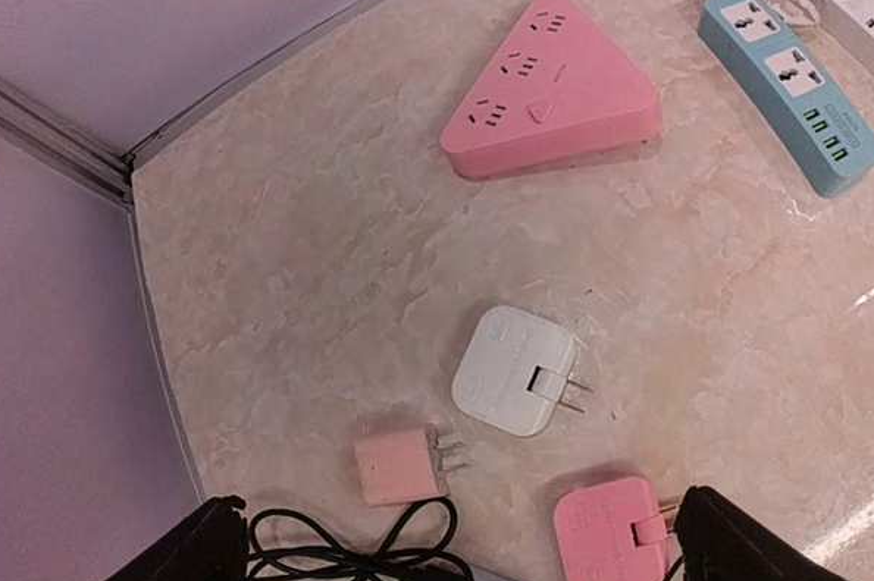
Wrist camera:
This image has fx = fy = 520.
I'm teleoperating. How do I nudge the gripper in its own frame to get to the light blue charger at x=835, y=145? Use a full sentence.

Using the gripper's own axes, the move from the fingertips to the light blue charger at x=835, y=145 is 0.233 metres right, 0.045 metres up and 0.196 metres forward.

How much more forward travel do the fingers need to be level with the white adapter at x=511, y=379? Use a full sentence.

Along the gripper's pointing direction, the white adapter at x=511, y=379 lies ahead of the fingertips by 0.161 metres.

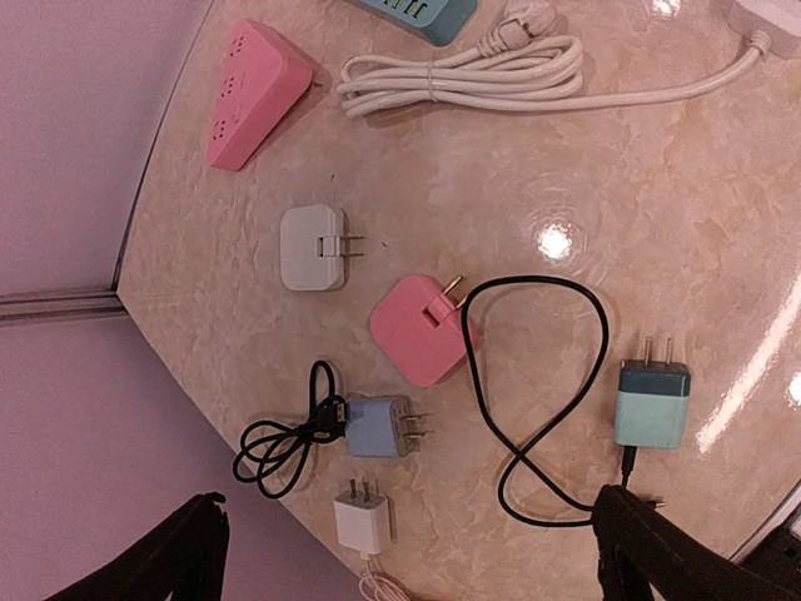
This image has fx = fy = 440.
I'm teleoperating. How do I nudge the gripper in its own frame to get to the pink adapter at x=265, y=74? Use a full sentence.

Using the gripper's own axes, the move from the fingertips to the pink adapter at x=265, y=74 is 0.107 metres left, 0.113 metres up and 0.293 metres forward.

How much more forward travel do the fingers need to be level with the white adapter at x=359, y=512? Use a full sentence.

Along the gripper's pointing direction, the white adapter at x=359, y=512 lies ahead of the fingertips by 0.147 metres.

